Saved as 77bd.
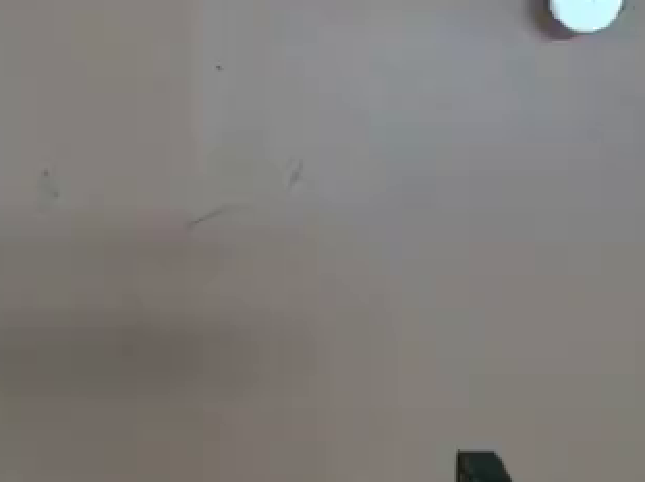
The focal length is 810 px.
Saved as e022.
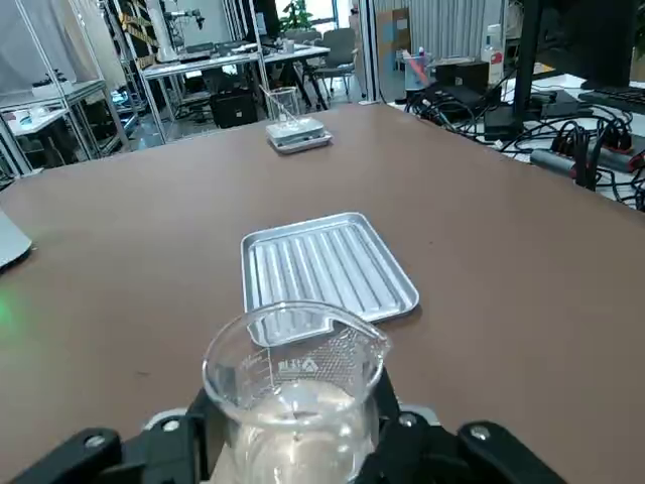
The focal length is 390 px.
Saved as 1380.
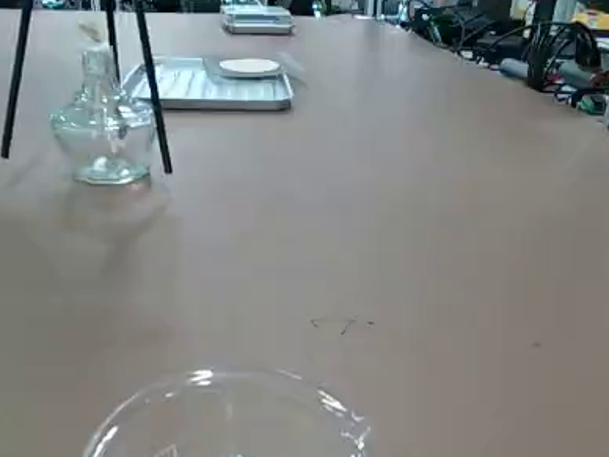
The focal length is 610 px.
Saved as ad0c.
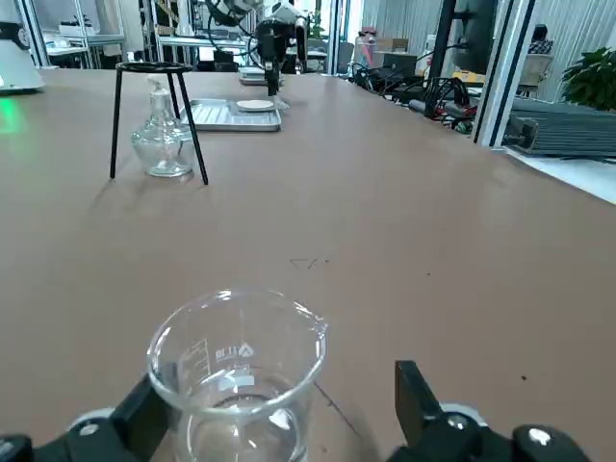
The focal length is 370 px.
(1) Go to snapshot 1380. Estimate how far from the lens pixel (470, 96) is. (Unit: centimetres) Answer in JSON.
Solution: {"result_cm": 82.3}
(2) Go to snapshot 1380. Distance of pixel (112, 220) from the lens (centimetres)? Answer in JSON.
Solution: {"result_cm": 41.1}
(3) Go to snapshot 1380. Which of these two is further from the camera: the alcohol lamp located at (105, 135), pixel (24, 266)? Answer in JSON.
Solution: {"result": "alcohol lamp located at (105, 135)"}
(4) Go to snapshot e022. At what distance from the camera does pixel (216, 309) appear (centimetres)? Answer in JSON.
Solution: {"result_cm": 48.7}
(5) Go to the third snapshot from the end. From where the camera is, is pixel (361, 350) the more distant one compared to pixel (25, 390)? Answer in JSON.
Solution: {"result": false}
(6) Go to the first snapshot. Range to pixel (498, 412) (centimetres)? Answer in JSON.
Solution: {"result_cm": 64.2}
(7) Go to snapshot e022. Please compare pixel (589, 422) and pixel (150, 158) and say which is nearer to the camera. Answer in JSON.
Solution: {"result": "pixel (589, 422)"}
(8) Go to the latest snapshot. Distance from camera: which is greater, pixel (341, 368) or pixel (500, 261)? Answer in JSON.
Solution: {"result": "pixel (500, 261)"}
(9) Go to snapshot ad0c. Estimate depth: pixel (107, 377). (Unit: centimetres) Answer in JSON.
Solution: {"result_cm": 19.6}
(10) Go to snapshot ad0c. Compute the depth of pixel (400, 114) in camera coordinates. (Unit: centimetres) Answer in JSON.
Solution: {"result_cm": 93.0}
